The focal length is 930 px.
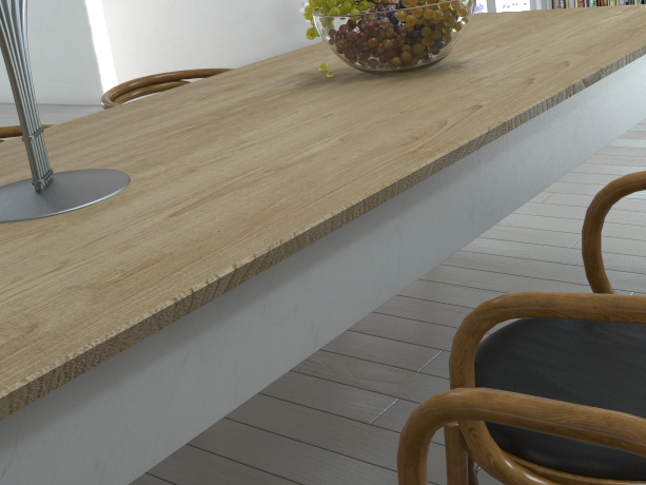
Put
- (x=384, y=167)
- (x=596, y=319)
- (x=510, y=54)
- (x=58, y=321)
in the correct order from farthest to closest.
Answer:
(x=510, y=54)
(x=384, y=167)
(x=596, y=319)
(x=58, y=321)

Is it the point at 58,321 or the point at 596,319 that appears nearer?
the point at 58,321

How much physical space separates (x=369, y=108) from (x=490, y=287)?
127 centimetres

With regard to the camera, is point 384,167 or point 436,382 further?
point 436,382

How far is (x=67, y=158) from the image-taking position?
1693mm

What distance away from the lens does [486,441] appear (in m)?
1.23

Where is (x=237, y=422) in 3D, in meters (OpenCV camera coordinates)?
(-0.21, 0.44, 2.33)

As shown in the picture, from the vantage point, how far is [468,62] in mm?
2064

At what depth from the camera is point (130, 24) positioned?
684cm

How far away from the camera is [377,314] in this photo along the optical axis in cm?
280

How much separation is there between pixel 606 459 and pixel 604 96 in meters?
0.97

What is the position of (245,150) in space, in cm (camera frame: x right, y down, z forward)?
(-13, -16, 157)

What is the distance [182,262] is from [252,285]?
0.09 m

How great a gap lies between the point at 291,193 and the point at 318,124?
1.35 feet

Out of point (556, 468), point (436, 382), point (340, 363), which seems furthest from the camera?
point (340, 363)

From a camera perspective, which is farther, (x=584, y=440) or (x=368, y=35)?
(x=368, y=35)

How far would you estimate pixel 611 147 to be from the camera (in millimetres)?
4120

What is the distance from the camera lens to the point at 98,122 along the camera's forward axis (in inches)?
78.2

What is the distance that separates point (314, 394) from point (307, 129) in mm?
949

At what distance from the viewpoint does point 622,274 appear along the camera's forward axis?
284 cm

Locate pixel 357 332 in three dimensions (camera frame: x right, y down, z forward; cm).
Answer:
(10, 26, 271)

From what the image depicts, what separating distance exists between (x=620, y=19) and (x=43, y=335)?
187cm

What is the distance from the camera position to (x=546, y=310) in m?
1.10
